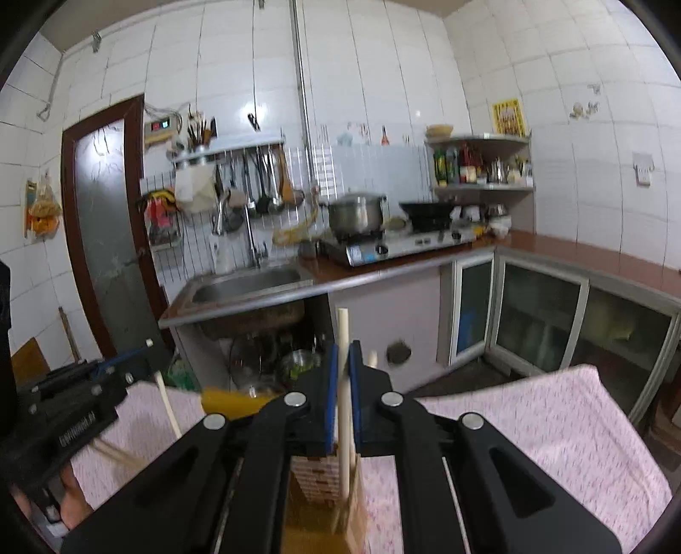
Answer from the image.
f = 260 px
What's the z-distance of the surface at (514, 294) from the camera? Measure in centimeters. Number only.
116.4

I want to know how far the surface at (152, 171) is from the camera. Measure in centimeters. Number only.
105.4

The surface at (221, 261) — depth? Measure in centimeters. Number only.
125.1

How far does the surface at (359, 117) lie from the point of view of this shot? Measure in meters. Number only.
1.382

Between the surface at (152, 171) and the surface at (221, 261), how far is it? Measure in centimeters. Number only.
66.8

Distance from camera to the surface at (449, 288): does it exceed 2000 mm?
no

